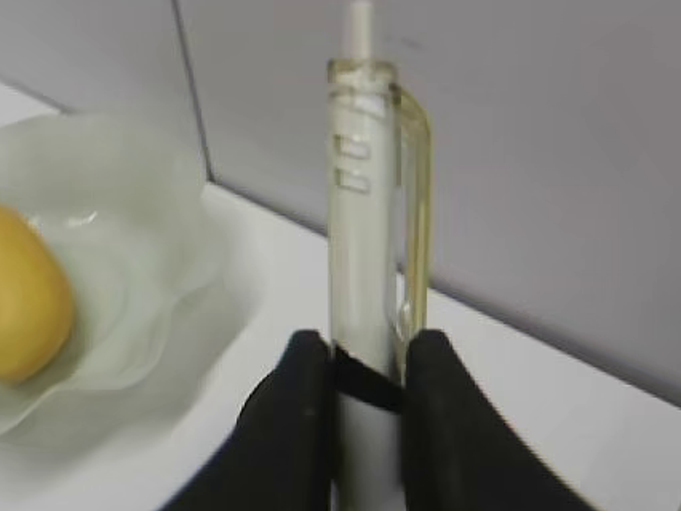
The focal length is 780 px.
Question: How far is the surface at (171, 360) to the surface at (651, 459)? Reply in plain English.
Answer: approx 26.7cm

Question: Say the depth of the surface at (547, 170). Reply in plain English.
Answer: 38.4cm, roughly.

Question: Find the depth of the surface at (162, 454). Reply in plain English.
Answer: Its depth is about 41.6cm.

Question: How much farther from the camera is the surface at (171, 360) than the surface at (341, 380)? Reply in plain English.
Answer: The gap is 34.7cm.

